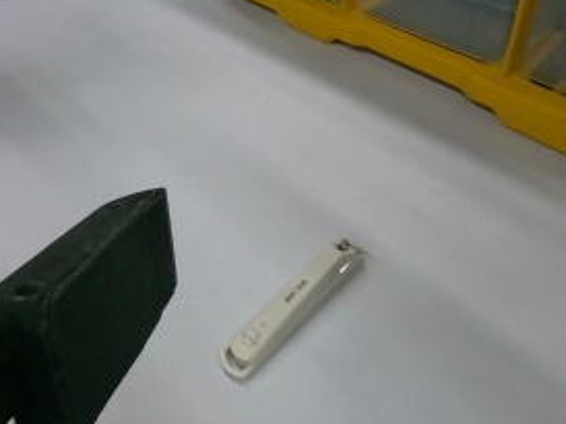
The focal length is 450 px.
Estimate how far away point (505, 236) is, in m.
0.207
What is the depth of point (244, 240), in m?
0.213
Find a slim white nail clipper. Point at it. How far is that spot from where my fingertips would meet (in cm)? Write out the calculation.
Where the fingertips would meet: pixel (377, 201), depth ≈ 11.2 cm
Slim white nail clipper: pixel (273, 325), depth ≈ 17.3 cm
Ahead = object depth − fingertip depth = 17.3 − 11.2 = 6.1 cm
Right of the fingertips ≈ -3.5 cm
Down from the fingertips ≈ 5.1 cm
Distance = √(ahead² + right² + down²) = √(6.1² + (-3.5)² + 5.1²) = 8.7 cm
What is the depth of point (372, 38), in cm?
29.7
